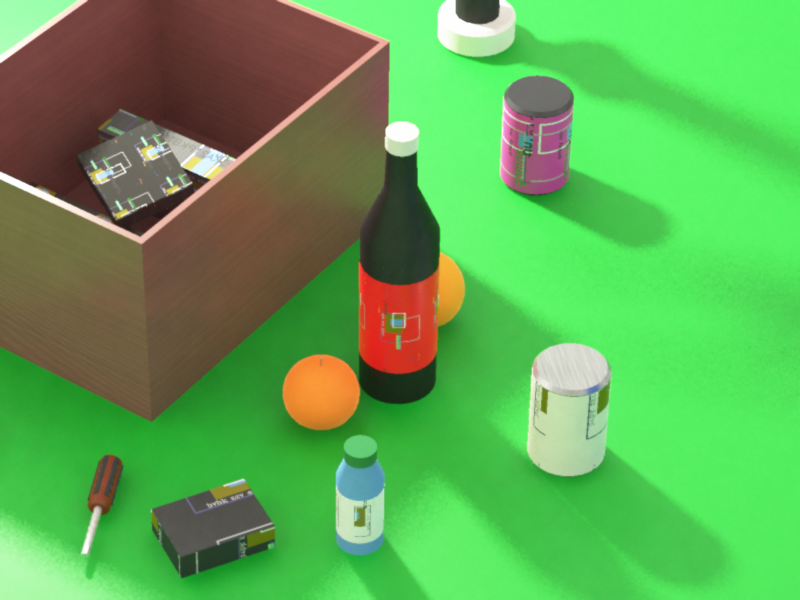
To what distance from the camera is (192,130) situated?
3.06m

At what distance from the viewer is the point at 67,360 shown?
272.9cm

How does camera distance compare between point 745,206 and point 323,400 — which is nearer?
point 323,400

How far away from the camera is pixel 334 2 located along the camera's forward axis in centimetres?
326.2

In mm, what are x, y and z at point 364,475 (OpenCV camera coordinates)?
(-32, 157, 2513)

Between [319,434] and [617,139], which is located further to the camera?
[617,139]

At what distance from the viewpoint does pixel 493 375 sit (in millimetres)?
2762

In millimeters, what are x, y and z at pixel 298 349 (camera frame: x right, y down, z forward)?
(-101, 49, 2788)

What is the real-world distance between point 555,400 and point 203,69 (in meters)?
0.64

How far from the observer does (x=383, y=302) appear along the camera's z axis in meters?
2.65

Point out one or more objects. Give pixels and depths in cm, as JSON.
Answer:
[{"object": "can", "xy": [536, 135], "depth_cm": 293.0}, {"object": "box", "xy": [135, 175], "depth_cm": 281.7}]

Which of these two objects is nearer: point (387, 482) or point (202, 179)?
point (387, 482)

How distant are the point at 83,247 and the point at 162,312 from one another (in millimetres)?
97

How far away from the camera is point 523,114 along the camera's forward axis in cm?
291.8

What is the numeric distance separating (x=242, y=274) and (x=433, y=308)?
7.91 inches

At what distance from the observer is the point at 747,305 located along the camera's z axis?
285.1 cm

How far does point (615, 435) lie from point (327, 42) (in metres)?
0.51

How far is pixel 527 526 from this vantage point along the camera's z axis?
260.0 centimetres
